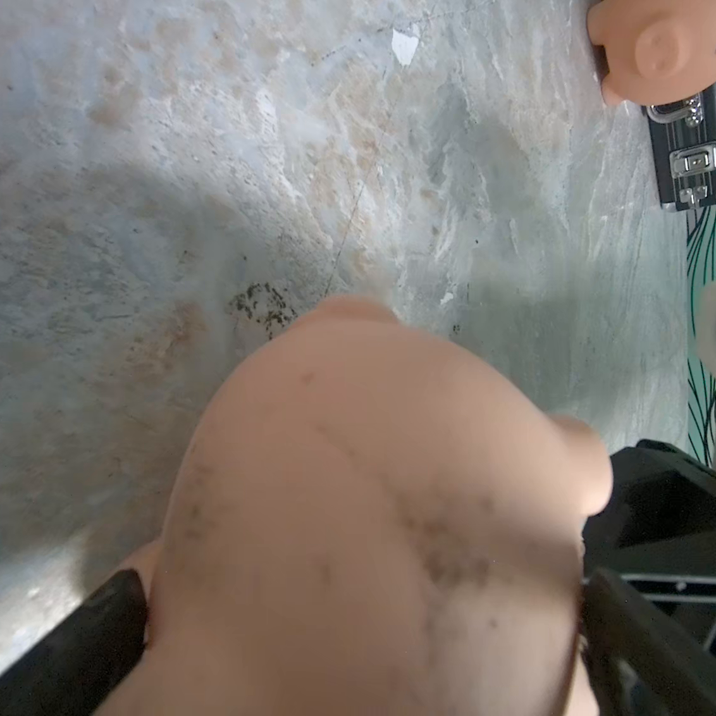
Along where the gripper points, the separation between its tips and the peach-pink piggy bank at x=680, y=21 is 29.2 centimetres.
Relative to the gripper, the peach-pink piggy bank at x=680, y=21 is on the right.
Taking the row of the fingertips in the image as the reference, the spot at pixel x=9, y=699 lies below it.
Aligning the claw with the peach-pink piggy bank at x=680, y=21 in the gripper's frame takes 22.2 centimetres right and 14.2 centimetres up.
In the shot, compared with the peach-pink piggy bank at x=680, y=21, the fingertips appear lower.
